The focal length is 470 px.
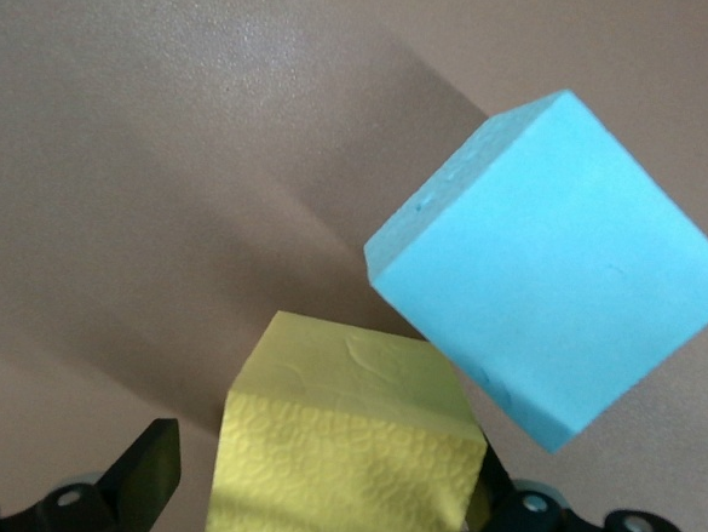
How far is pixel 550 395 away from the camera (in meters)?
0.105

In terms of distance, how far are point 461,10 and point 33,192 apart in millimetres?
155

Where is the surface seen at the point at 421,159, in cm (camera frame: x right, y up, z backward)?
(2.3, 3.6, -15.7)

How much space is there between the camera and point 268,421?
106 millimetres

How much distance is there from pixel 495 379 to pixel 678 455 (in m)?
0.127

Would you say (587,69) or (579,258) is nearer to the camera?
(579,258)

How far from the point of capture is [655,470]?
0.180 m

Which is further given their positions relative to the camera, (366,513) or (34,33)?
(34,33)

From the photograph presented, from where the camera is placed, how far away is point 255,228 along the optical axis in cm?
16.1

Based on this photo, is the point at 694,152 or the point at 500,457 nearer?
the point at 694,152

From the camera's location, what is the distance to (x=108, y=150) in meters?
0.156

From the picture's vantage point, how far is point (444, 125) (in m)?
0.155

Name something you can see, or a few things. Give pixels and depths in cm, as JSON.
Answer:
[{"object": "yellow block", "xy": [344, 458], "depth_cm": 10.7}]

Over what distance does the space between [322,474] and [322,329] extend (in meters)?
0.053

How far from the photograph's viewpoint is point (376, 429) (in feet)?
0.348

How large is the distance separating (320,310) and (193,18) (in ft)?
0.342

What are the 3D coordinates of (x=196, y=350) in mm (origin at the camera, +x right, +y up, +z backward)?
(-57, -31, -169)

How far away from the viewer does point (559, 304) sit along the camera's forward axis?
0.331 feet
